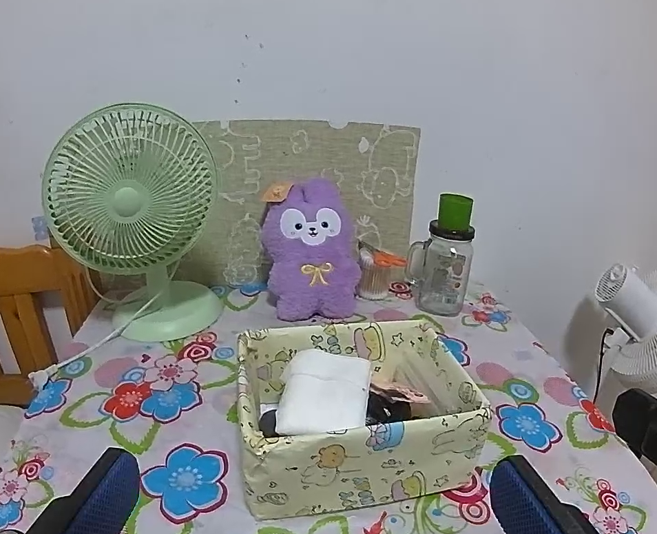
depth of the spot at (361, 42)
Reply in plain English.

Close to 61.9 cm.

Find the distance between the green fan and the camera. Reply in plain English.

Around 43.4 cm.

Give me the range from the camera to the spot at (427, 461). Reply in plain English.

Around 30.4 cm.

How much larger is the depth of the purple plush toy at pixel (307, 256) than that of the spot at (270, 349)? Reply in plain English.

It's 21.0 cm deeper.

